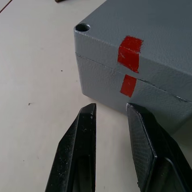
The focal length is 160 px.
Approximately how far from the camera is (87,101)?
0.131m

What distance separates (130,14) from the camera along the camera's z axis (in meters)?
0.088

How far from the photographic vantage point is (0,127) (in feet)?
0.408

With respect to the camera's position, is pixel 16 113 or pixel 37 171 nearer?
pixel 37 171

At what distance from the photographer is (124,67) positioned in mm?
79

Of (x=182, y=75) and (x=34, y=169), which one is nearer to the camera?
(x=182, y=75)

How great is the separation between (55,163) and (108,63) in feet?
0.175

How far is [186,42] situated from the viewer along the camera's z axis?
0.247ft

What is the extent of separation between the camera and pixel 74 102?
132 millimetres

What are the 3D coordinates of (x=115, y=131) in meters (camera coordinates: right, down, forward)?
(0.014, 0.026, 0.115)

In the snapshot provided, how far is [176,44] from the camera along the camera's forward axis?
7.4cm

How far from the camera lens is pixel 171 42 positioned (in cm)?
7.5

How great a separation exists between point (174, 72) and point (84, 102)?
0.079 m

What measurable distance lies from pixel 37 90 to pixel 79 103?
4.0cm

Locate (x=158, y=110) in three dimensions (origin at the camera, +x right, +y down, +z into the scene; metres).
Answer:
(0.036, 0.008, 0.089)

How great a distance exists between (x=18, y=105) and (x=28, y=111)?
0.012 m

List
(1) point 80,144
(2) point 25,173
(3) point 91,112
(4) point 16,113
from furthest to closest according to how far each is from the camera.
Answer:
(4) point 16,113, (2) point 25,173, (3) point 91,112, (1) point 80,144

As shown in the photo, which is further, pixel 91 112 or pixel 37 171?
pixel 37 171

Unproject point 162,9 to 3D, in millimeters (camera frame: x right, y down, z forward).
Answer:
(40, -52, 94)

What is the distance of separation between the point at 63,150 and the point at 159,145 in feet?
0.123

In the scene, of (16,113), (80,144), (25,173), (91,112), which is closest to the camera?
(80,144)

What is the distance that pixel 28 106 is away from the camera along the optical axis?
132mm
